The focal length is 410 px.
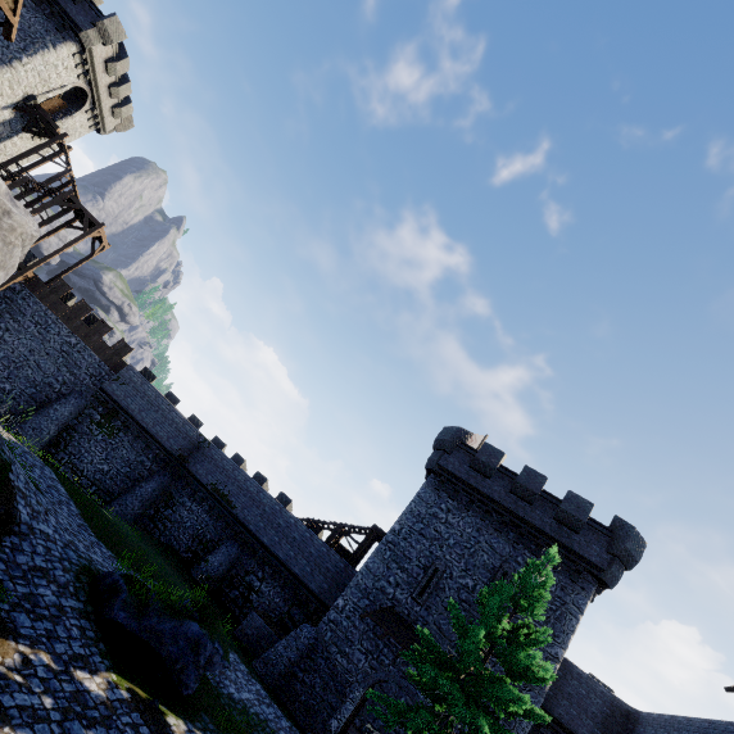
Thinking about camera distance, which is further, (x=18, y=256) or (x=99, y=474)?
(x=99, y=474)

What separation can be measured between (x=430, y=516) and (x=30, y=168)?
39.5 metres

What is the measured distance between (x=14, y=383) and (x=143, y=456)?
9.74 m

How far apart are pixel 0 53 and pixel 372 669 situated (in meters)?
43.6

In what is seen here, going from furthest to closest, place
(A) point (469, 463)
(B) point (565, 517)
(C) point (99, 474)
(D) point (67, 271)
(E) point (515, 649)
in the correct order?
(D) point (67, 271)
(C) point (99, 474)
(A) point (469, 463)
(B) point (565, 517)
(E) point (515, 649)

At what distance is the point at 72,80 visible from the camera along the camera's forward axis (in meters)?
31.5

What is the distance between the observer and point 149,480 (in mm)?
29866

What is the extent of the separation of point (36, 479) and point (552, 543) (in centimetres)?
2432

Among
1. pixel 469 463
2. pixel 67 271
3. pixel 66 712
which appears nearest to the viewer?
pixel 66 712

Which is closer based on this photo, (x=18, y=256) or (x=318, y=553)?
(x=18, y=256)

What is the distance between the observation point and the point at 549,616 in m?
19.9

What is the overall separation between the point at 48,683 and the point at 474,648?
416 inches

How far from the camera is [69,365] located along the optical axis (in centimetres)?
2927

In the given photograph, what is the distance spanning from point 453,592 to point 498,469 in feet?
23.7

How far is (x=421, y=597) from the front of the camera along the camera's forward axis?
20914mm

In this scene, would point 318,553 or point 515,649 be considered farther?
point 318,553

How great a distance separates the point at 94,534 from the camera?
16.3m

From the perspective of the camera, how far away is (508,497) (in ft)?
76.2

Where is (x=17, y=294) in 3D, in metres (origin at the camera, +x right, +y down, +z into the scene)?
(-24.76, -5.04, 28.41)

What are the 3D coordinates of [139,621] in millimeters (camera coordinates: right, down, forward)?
(-6397, 7176, 11115)

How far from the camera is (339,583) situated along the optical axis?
971 inches

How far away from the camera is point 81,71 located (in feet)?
103

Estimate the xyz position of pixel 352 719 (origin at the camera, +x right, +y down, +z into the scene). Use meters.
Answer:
(-0.72, 16.91, 19.16)
